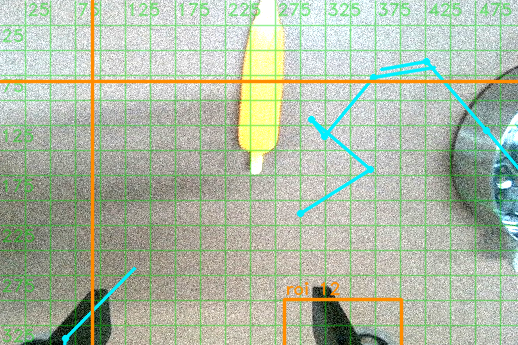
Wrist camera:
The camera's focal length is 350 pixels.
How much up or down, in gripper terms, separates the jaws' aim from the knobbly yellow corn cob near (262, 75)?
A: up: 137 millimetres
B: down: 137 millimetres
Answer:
A
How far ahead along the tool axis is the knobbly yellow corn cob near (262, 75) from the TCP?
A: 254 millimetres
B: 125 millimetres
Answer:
A
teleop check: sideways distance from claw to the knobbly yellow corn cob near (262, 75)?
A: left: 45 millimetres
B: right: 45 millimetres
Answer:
B
